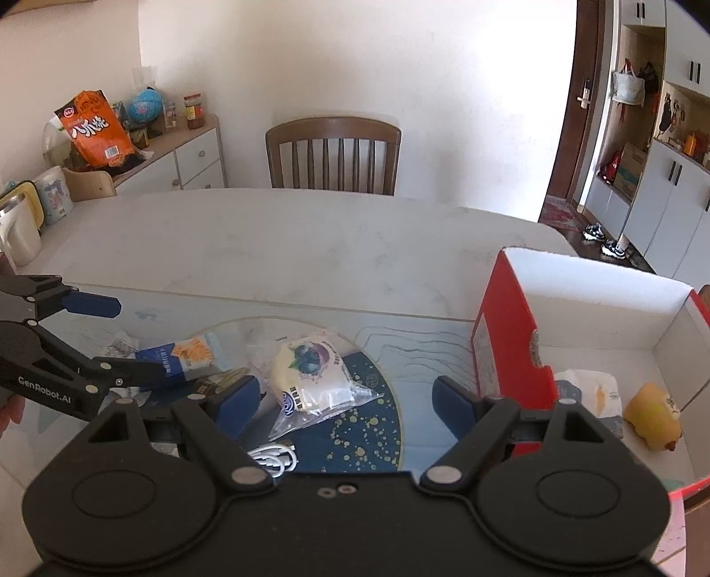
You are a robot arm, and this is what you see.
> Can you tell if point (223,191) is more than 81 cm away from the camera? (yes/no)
No.
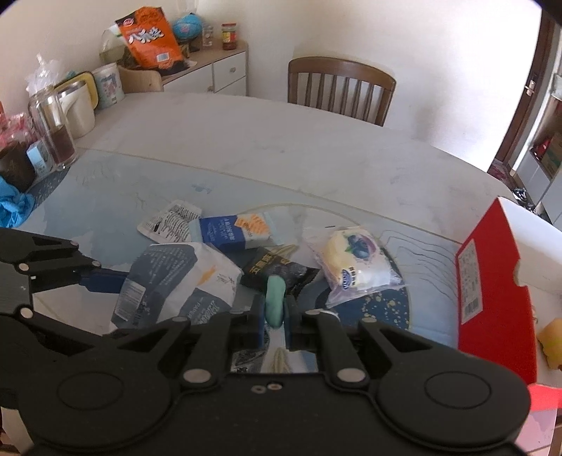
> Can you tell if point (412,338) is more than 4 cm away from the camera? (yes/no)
Yes.
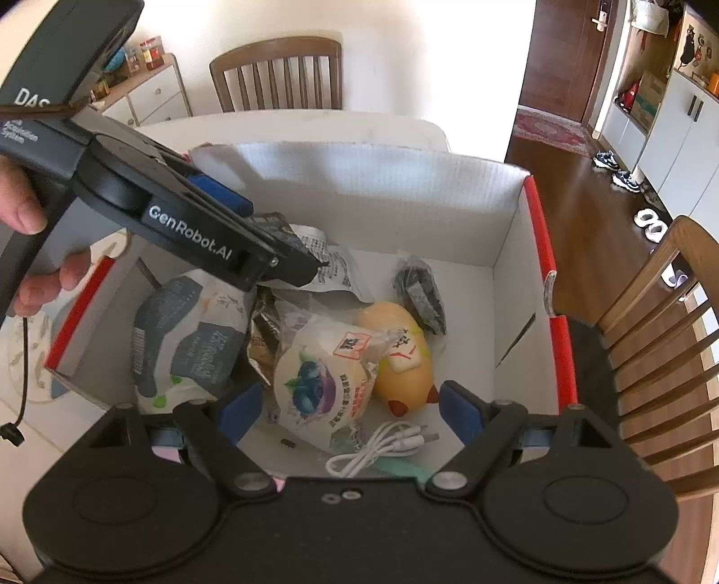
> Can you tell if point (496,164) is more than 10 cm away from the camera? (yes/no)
Yes.
